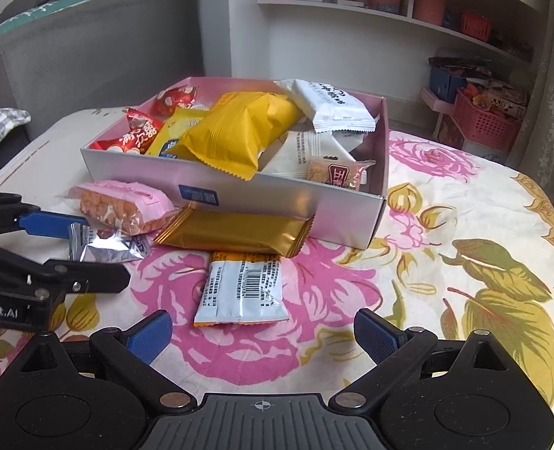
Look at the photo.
What's the as-the-crow-flies distance from the surface at (118, 41) to the surface at (252, 325), in cm?
=> 76.4
What's the as-the-crow-flies distance from the surface at (162, 348) to the surface at (402, 253), in cm?
=> 16.8
What's the as-the-crow-flies distance from the surface at (267, 248) to the surface at (483, 69), in cm?
=> 101.8
